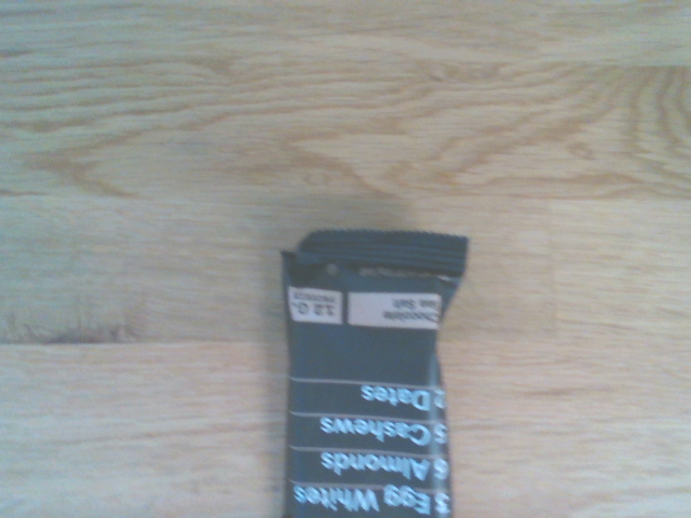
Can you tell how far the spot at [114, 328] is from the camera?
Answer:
~22.7 cm
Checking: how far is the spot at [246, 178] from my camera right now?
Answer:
~23.5 cm
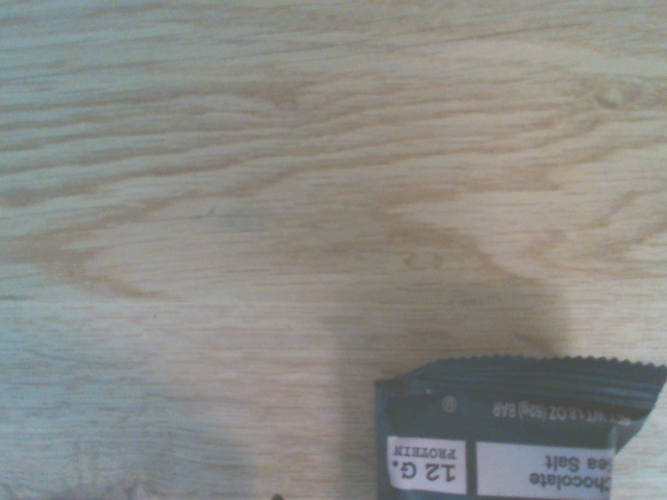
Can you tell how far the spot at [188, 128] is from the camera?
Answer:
~15.3 cm
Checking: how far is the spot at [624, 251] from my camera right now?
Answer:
~15.9 cm
